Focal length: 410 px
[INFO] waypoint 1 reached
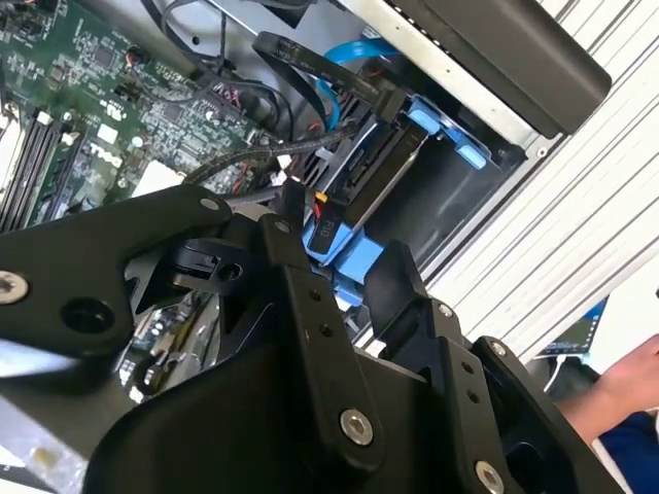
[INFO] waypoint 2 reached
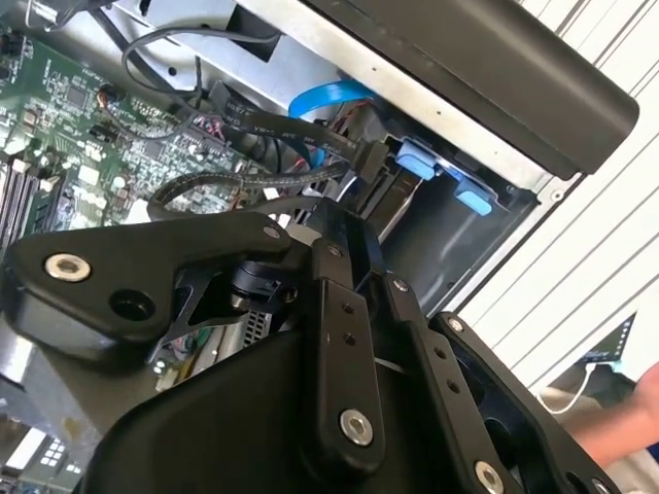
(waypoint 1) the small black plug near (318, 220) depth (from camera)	222 mm
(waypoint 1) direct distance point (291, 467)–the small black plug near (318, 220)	164 mm
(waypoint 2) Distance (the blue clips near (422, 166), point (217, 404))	127 mm
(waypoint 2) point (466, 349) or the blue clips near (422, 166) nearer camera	point (466, 349)
